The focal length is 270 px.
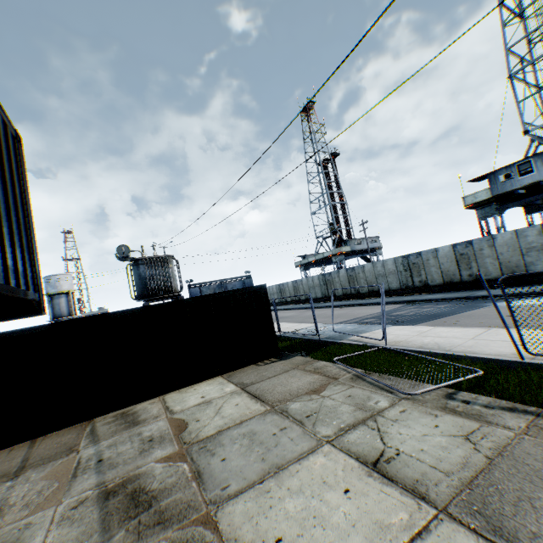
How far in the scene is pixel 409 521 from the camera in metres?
2.89

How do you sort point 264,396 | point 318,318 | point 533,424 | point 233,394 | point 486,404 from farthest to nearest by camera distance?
point 318,318
point 233,394
point 264,396
point 486,404
point 533,424

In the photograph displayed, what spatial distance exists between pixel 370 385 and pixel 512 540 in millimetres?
4000

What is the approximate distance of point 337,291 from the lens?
3102 centimetres

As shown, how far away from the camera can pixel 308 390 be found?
6.94m

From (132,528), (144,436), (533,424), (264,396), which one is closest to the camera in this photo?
(132,528)

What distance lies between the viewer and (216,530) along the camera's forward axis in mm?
3260

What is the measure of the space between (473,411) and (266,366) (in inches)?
254

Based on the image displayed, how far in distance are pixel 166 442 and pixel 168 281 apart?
13636 millimetres

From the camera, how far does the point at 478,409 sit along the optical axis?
4.66m

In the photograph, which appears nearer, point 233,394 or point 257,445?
point 257,445

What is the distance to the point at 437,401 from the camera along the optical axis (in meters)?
5.18

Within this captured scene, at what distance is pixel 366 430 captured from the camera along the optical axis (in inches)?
185

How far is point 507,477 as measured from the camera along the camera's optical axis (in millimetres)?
3197

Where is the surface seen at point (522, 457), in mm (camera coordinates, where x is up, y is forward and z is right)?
(-2362, 3443, 3180)

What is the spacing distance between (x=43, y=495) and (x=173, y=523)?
9.79ft

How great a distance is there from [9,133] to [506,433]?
8.50 m

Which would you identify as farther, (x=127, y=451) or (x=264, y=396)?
(x=264, y=396)

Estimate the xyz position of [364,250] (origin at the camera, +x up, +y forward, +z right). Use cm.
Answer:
(346, 4525, 1548)

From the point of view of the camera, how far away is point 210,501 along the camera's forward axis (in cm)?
375

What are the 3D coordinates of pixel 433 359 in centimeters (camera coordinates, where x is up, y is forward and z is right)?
(-237, 732, 436)

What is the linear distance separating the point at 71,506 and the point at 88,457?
1641 mm

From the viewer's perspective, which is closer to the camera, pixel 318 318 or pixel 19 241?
pixel 19 241
